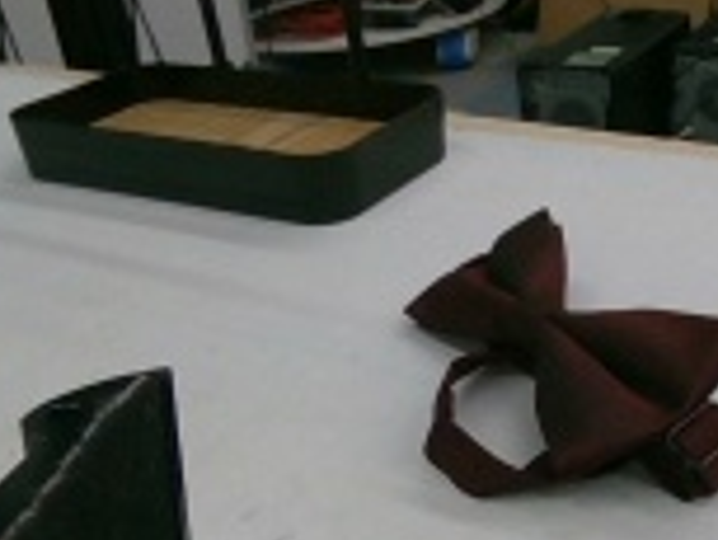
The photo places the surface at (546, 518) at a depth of 23.9 cm.
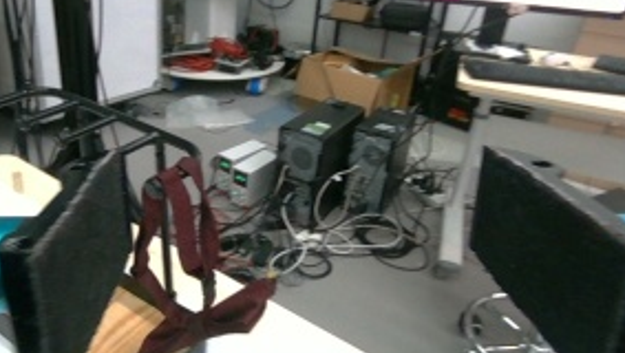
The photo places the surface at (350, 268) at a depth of 159.3 cm.
